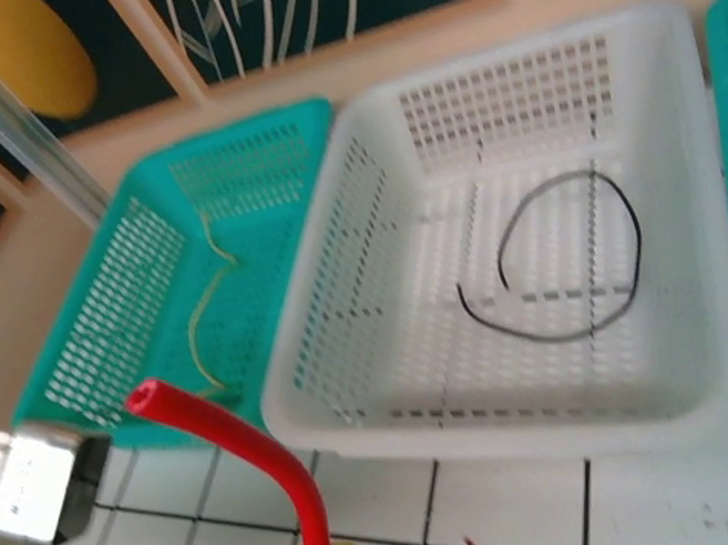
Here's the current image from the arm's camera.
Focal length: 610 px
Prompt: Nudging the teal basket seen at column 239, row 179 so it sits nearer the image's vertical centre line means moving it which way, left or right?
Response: right

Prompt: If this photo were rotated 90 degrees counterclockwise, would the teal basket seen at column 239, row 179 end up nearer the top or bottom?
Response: bottom

